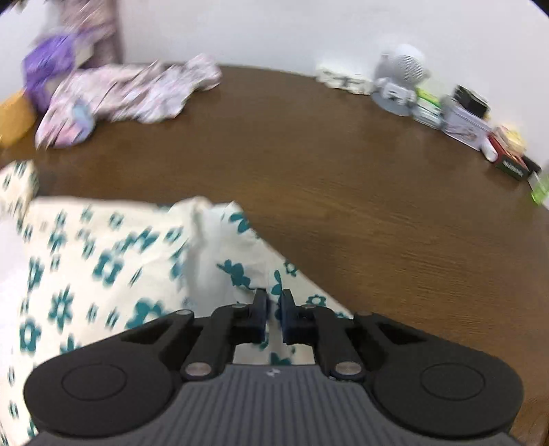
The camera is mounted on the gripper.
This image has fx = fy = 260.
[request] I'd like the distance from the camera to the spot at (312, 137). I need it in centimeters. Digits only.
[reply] 30.1
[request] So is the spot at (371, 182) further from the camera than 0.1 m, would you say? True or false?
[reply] true
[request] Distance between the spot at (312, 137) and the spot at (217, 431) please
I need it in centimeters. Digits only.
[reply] 31.2
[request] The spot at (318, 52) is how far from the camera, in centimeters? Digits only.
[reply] 40.2
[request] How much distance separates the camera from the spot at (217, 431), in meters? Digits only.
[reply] 0.037
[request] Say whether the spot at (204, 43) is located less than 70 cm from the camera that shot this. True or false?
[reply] true
